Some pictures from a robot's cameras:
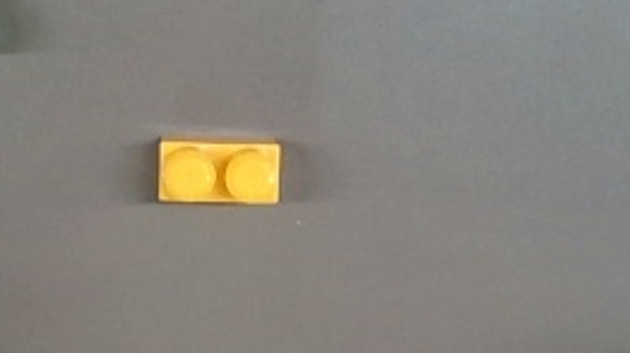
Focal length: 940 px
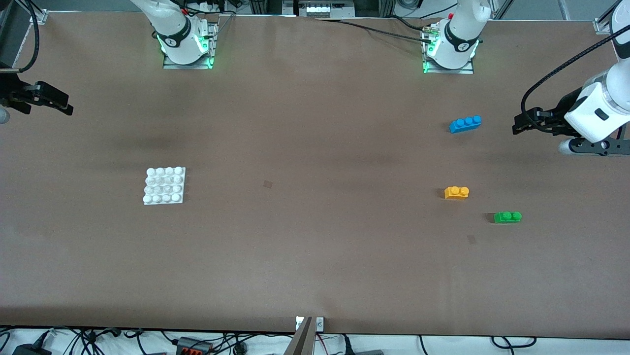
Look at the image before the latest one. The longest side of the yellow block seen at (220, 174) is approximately 6 cm.
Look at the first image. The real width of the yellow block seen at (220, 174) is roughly 3 cm.
